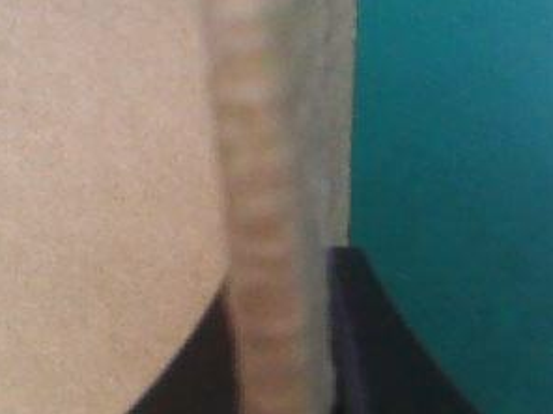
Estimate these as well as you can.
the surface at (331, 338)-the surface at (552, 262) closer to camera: The surface at (331, 338).
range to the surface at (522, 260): 33.6cm.
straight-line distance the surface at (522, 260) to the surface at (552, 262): 1.1cm.
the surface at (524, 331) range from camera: 33.4cm.
